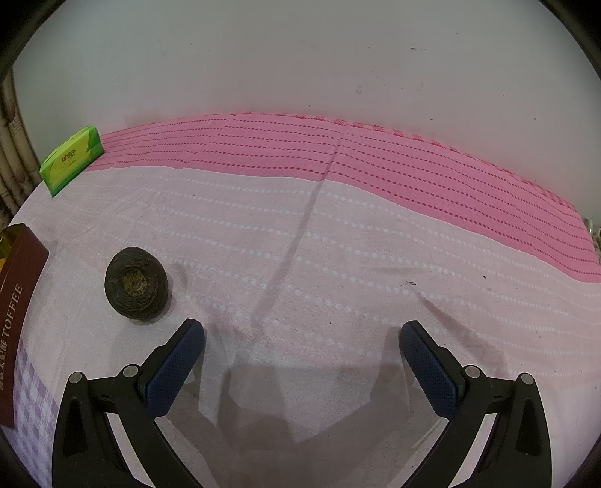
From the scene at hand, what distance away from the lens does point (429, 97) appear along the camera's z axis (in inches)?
8.11

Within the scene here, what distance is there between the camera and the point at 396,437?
78mm

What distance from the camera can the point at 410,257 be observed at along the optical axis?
0.14 metres

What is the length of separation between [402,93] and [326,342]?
28.9 centimetres

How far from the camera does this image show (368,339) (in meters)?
0.11

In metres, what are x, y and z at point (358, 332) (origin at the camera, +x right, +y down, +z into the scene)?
(0.030, 0.040, 0.113)

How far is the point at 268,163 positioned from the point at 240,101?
16.4 centimetres

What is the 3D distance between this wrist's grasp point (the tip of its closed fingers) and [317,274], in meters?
0.03

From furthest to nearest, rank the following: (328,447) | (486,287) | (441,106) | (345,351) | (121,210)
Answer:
(441,106) → (121,210) → (486,287) → (345,351) → (328,447)

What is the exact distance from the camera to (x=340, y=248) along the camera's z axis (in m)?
0.14

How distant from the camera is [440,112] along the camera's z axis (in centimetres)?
21.5

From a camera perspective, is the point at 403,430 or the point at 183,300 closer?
the point at 403,430

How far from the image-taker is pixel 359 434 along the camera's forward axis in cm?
8.2

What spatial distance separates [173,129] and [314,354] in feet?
1.17

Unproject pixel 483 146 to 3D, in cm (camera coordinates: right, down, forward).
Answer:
(25.3, -15.1, 22.1)

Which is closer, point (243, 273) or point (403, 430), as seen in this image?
point (403, 430)

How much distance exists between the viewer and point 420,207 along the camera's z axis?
171 millimetres

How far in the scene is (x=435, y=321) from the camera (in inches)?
4.50

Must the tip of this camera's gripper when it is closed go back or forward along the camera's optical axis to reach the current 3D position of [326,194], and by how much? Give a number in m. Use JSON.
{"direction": "forward", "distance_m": 0.042}

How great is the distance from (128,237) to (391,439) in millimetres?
224

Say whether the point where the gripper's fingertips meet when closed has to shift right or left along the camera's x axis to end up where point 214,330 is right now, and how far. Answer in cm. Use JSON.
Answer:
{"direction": "left", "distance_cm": 4.7}

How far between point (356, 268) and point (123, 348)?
0.15m

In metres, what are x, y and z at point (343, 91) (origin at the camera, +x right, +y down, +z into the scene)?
(0.054, -0.207, 0.237)

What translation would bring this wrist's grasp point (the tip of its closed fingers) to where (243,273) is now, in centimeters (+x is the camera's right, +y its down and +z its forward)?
(-3.6, -2.6, 0.4)

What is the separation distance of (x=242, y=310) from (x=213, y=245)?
52 millimetres

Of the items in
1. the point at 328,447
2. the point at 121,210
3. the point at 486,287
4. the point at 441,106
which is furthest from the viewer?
the point at 441,106

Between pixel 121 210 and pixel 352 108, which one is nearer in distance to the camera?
pixel 121 210
